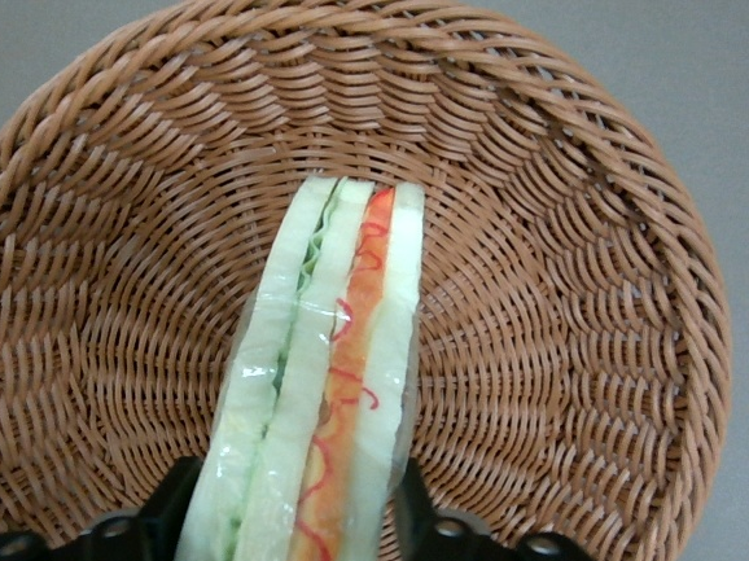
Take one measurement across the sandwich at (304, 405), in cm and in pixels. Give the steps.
True span ≈ 5.3 cm
Edges: (223, 385), (408, 431)
Apparent span = √((408 − 223)² + (431 − 385)²) = 191 px
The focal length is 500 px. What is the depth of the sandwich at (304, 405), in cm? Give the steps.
Depth = focal length × true span / apparent span = 500 × 5.3 / 191 = 13.9 cm
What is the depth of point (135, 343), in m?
0.224
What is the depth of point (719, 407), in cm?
17.5
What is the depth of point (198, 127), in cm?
19.1
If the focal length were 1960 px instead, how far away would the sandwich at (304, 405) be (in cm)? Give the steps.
Depth = focal length × true span / apparent span = 1960 × 5.3 / 191 = 54.4 cm
